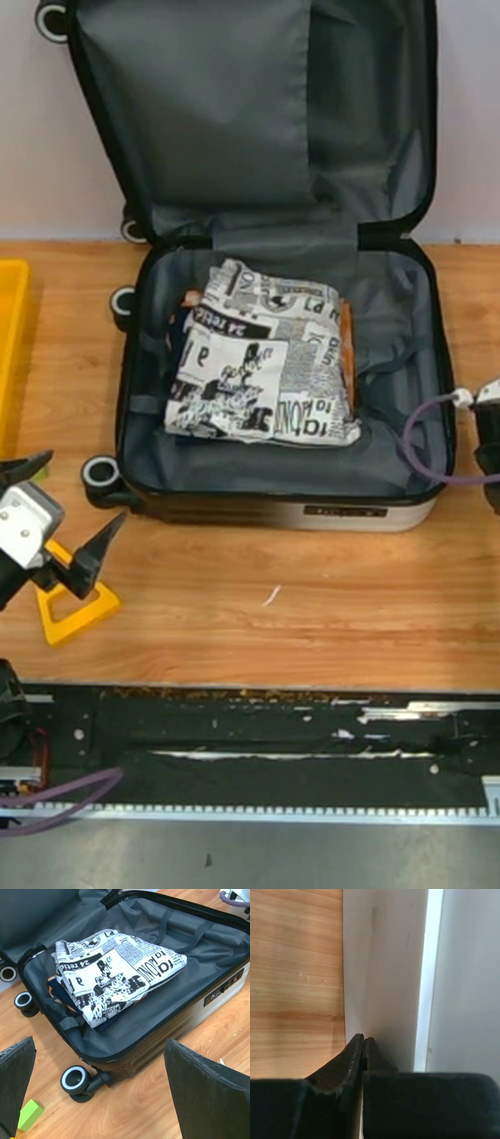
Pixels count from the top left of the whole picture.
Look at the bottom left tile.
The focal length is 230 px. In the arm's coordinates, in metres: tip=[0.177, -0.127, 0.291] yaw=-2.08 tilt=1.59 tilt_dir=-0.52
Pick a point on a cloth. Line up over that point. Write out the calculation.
Cloth: at (111, 973)
Spot straight below the gripper: (152, 1136)
Offset right in the picture ≈ -0.032 m
Offset up in the picture ≈ 0.295 m
Picture right, in the arm's axes = (cos(yaw), sin(yaw)) = (cos(-2.08), sin(-2.08)) = (-0.487, -0.873)
Picture up, in the arm's axes = (-sin(yaw), cos(yaw)) = (0.873, -0.487)
Move = offset right × picture right + offset up × picture up = -0.032 × (-0.487, -0.873) + 0.295 × (0.873, -0.487) = (0.273, -0.116) m
Target = tip + move = (0.177, -0.127) + (0.273, -0.116) = (0.450, -0.243) m
Distance to move = √(0.273² + (-0.116)²) = 0.297 m
Lined up before moving (within 0.02 m)? 0.297 ≥ 0.02, so no
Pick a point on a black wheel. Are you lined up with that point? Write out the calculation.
Black wheel: at (75, 1079)
Spot straight below the gripper: (152, 1136)
Offset right in the picture ≈ -0.118 m
Offset up in the picture ≈ 0.093 m
Picture right, in the arm's axes = (cos(yaw), sin(yaw)) = (cos(-2.08), sin(-2.08)) = (-0.487, -0.873)
Picture up, in the arm's axes = (-sin(yaw), cos(yaw)) = (0.873, -0.487)
Move = offset right × picture right + offset up × picture up = -0.118 × (-0.487, -0.873) + 0.093 × (0.873, -0.487) = (0.139, 0.058) m
Target = tip + move = (0.177, -0.127) + (0.139, 0.058) = (0.316, -0.069) m
Distance to move = √(0.139² + 0.058²) = 0.151 m
Lined up (within 0.02 m)? 0.151 ≥ 0.02, so no
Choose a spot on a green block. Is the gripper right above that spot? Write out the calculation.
Green block: at (30, 1113)
Spot straight below the gripper: (152, 1136)
Offset right in the picture ≈ -0.212 m
Offset up in the picture ≈ 0.045 m
Picture right, in the arm's axes = (cos(yaw), sin(yaw)) = (cos(-2.08), sin(-2.08)) = (-0.487, -0.873)
Picture up, in the arm's axes = (-sin(yaw), cos(yaw)) = (0.873, -0.487)
Move = offset right × picture right + offset up × picture up = -0.212 × (-0.487, -0.873) + 0.045 × (0.873, -0.487) = (0.143, 0.163) m
Target = tip + move = (0.177, -0.127) + (0.143, 0.163) = (0.320, 0.036) m
Distance to move = √(0.143² + 0.163²) = 0.217 m
Lined up (within 0.02 m)? 0.217 ≥ 0.02, so no
